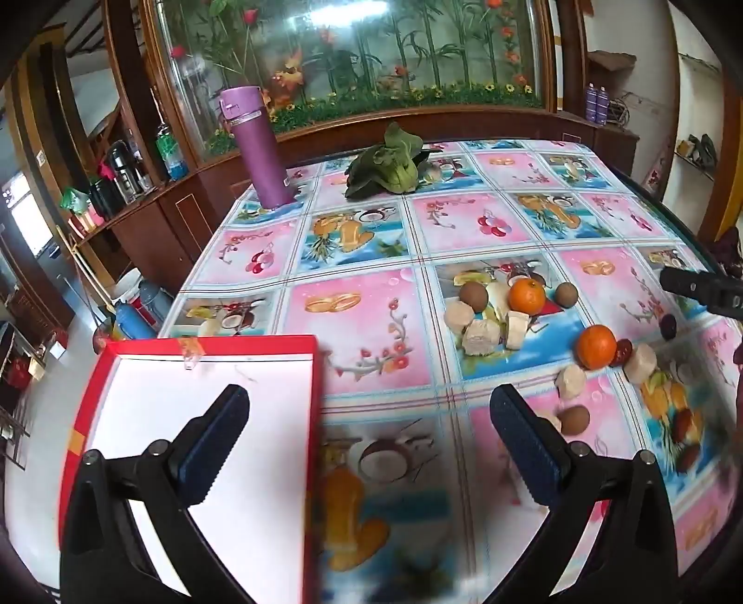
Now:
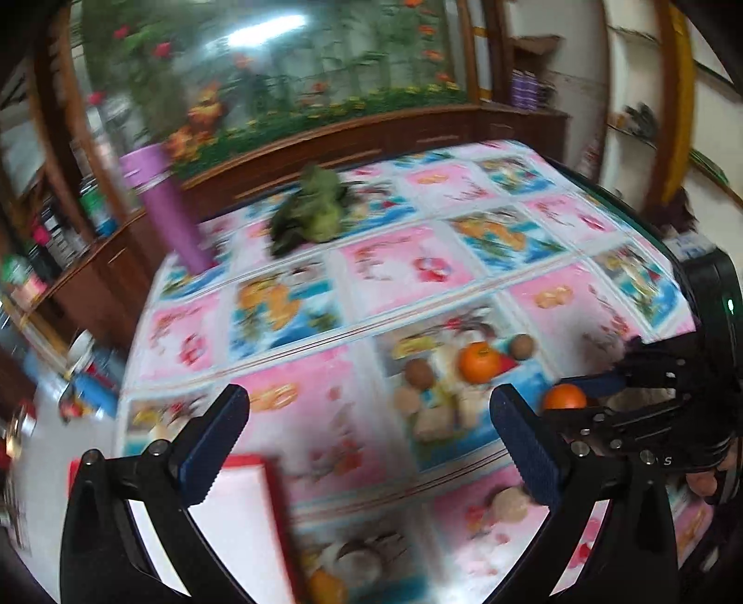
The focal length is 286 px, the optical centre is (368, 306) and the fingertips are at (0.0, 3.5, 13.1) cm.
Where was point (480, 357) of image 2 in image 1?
[529, 288]
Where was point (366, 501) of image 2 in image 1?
[404, 401]
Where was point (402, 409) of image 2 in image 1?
[454, 324]
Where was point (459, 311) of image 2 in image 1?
[513, 259]
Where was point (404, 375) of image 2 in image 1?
[458, 299]
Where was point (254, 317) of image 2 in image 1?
[325, 241]
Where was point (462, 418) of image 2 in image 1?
[506, 340]
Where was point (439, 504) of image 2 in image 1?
[475, 415]
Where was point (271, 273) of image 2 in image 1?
[345, 211]
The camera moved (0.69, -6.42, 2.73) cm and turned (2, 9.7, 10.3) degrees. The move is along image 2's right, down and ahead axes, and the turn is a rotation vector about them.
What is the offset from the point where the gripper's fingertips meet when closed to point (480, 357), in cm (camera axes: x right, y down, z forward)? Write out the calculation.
Match in image 1: (529, 288)
Lens distortion: too large to triangulate
Estimated depth ~ 19.7 cm
Right of the camera ~ 8.3 cm
Down from the camera ~ 3.8 cm
From the fingertips = (right, down, depth) - fingertips = (8.3, 3.8, 19.7) - (0.0, 3.5, 13.1) = (8.3, 0.3, 6.6) cm
Is that point where the fingertips would close? no
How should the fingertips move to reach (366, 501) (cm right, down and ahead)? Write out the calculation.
Match in image 1: (404, 401)
Lens distortion: too large to triangulate
Estimated depth ~ 16.3 cm
Right of the camera ~ -0.2 cm
Down from the camera ~ 13.4 cm
From the fingertips = (right, down, depth) - fingertips = (-0.2, 13.4, 16.3) - (0.0, 3.5, 13.1) = (-0.2, 9.9, 3.2) cm
Is that point where the fingertips would close? no
